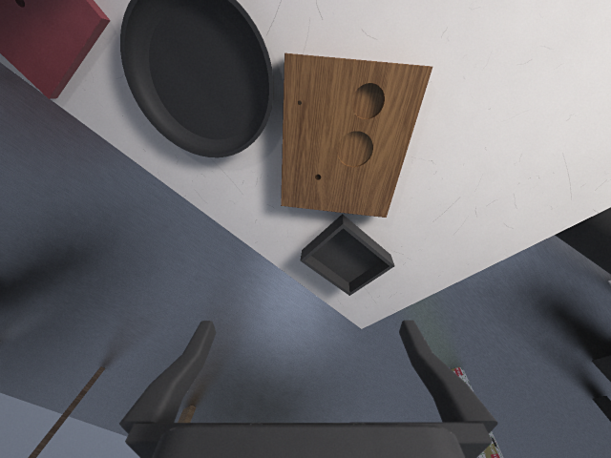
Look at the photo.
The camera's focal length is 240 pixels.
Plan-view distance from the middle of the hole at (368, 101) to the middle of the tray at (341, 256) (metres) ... 0.21 m
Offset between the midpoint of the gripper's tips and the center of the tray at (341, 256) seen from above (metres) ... 0.12 m
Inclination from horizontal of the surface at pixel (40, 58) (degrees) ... 0 deg
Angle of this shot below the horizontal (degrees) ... 57 deg
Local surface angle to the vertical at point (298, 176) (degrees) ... 90 deg
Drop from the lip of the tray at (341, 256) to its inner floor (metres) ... 0.02 m
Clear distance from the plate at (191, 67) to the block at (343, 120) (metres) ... 0.01 m
